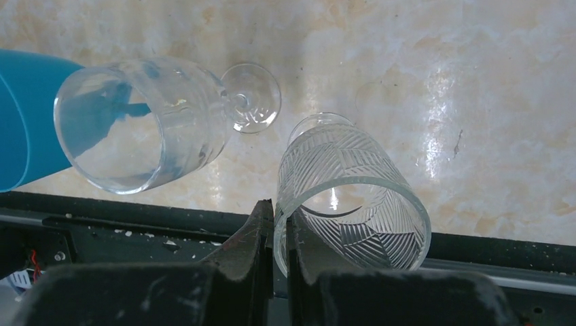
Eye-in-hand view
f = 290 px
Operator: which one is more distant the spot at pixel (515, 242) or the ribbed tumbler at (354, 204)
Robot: the spot at pixel (515, 242)
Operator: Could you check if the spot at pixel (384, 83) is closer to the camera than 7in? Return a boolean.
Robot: false
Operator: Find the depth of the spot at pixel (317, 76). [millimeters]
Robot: 273mm
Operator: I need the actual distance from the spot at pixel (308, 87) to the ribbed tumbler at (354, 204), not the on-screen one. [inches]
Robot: 5.7in
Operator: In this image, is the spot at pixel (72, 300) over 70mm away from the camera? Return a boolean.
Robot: false
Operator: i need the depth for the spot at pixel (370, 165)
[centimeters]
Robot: 13.0cm
